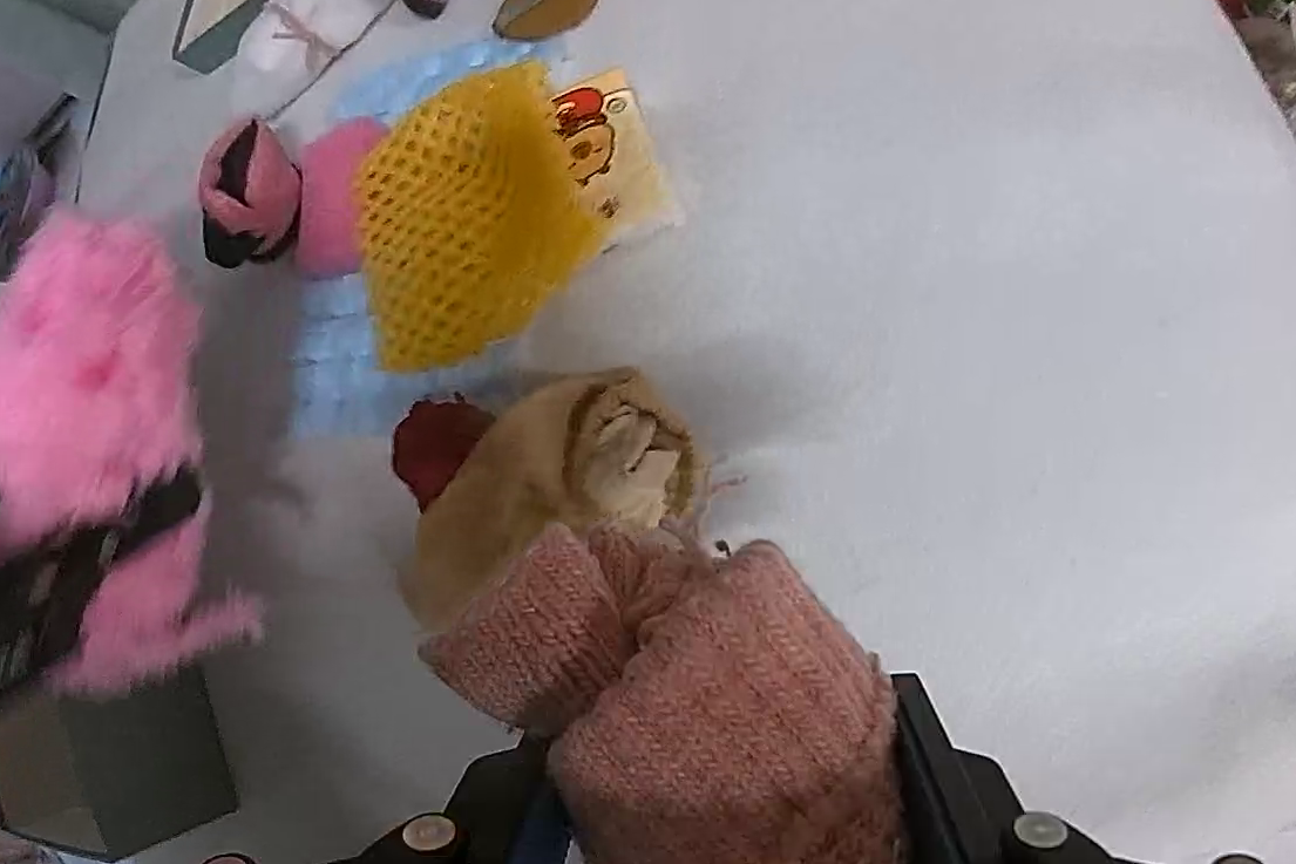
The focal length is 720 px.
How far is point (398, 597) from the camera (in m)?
0.285
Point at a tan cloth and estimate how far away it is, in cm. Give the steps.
Position in the image: (589, 450)
Edge pixels: (416, 544), (681, 421)
Size in the image = sqrt((681 - 416)**2 + (544 - 421)**2) = 292 px
Real size ~ 10.1 cm
Distance = focal length * real size / size in the image = 720 * 10.1 / 292 = 24.9 cm
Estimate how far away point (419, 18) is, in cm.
29.1
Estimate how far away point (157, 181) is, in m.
0.337
